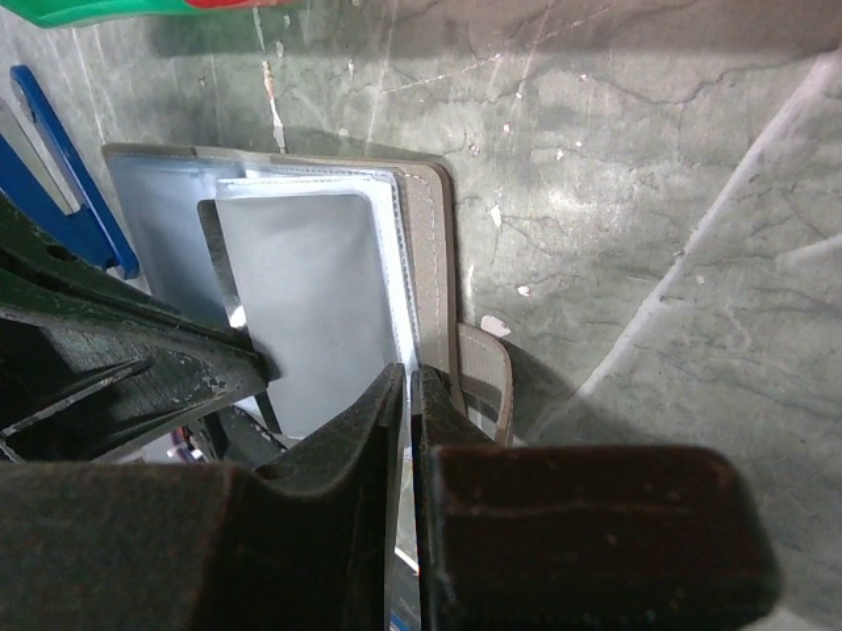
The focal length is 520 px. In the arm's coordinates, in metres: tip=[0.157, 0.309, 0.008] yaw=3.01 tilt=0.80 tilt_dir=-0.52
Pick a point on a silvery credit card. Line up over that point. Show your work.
Silvery credit card: pixel (316, 289)
Spot straight below the gripper: (431, 362)
Offset right in the image ~ -0.033 m
Offset up in the image ~ 0.018 m
Image right, in the arm's axes = (cos(yaw), sin(yaw)) = (cos(3.01), sin(3.01)) = (-0.991, 0.131)
Image up, in the arm's axes = (-sin(yaw), cos(yaw)) = (-0.131, -0.991)
Move = offset right * image right + offset up * image up = -0.033 * (-0.991, 0.131) + 0.018 * (-0.131, -0.991) = (0.030, -0.022) m
New position = tip + move = (0.157, 0.309) + (0.030, -0.022) = (0.187, 0.287) m
Length of the move = sqrt(0.030**2 + (-0.022)**2) = 0.037 m
Lined up before moving (within 0.02 m)? 0.037 >= 0.02, so no
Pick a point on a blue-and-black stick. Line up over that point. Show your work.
Blue-and-black stick: pixel (59, 158)
Spot straight below the gripper: (431, 362)
Offset right in the image ~ -0.329 m
Offset up in the image ~ -0.010 m (as if seen from straight overhead; perspective puts the point's pixel above the landing spot)
Image right, in the arm's axes = (cos(yaw), sin(yaw)) = (cos(3.01), sin(3.01)) = (-0.991, 0.131)
Image up, in the arm's axes = (-sin(yaw), cos(yaw)) = (-0.131, -0.991)
Move = offset right * image right + offset up * image up = -0.329 * (-0.991, 0.131) + (-0.010) * (-0.131, -0.991) = (0.327, -0.033) m
New position = tip + move = (0.157, 0.309) + (0.327, -0.033) = (0.484, 0.276) m
Length of the move = sqrt(0.327**2 + (-0.033)**2) = 0.329 m
Lined up before moving (within 0.02 m)? 0.329 >= 0.02, so no
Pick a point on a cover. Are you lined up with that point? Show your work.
Cover: pixel (432, 263)
Spot straight below the gripper: (431, 362)
Offset right in the image ~ 0.004 m
Offset up in the image ~ 0.037 m
Image right, in the arm's axes = (cos(yaw), sin(yaw)) = (cos(3.01), sin(3.01)) = (-0.991, 0.131)
Image up, in the arm's axes = (-sin(yaw), cos(yaw)) = (-0.131, -0.991)
Move = offset right * image right + offset up * image up = 0.004 * (-0.991, 0.131) + 0.037 * (-0.131, -0.991) = (-0.009, -0.036) m
New position = tip + move = (0.157, 0.309) + (-0.009, -0.036) = (0.148, 0.273) m
Length of the move = sqrt((-0.009)**2 + (-0.036)**2) = 0.037 m
Lined up (within 0.02 m)? 0.037 >= 0.02, so no
